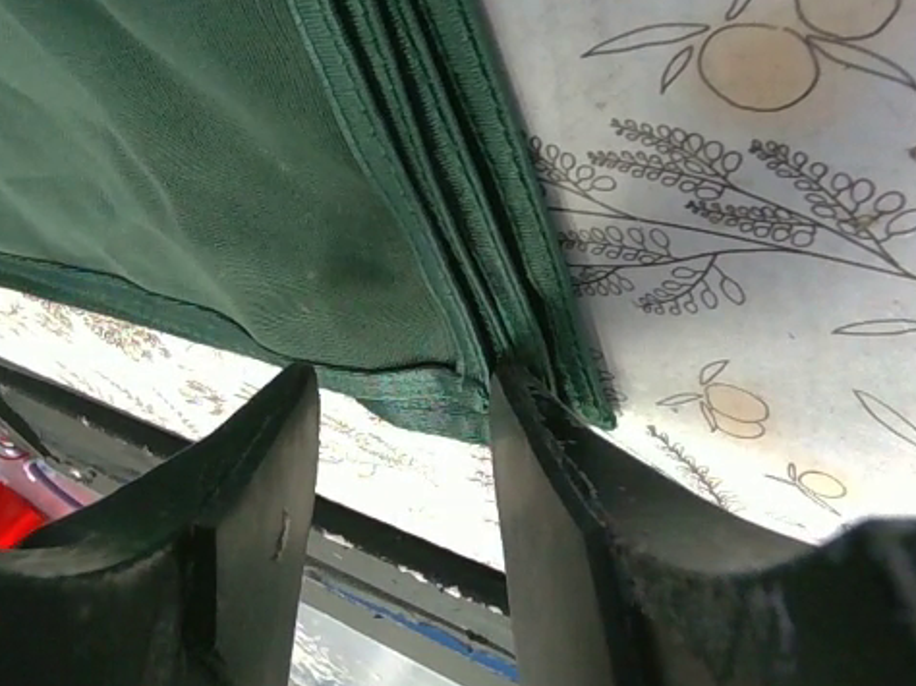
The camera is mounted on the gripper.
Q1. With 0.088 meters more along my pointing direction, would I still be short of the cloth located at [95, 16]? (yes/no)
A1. no

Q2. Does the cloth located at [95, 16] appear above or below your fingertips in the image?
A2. above

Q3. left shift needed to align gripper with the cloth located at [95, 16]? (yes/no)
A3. yes

